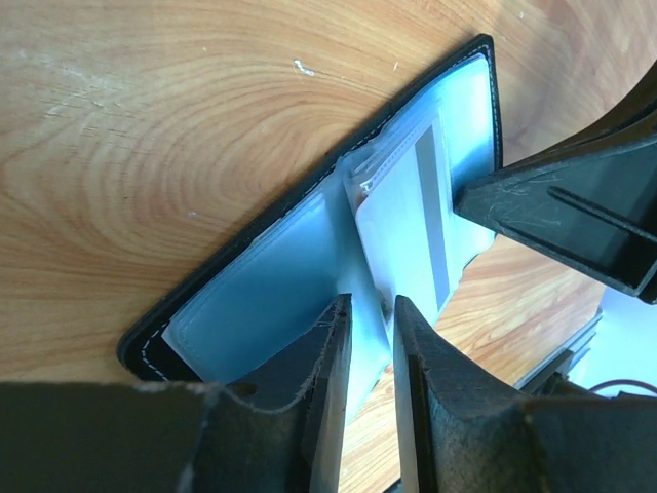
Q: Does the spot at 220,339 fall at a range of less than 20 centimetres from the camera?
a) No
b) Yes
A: b
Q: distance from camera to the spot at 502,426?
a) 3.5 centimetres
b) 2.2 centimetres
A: a
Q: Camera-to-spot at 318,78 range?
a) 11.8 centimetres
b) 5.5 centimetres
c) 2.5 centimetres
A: a
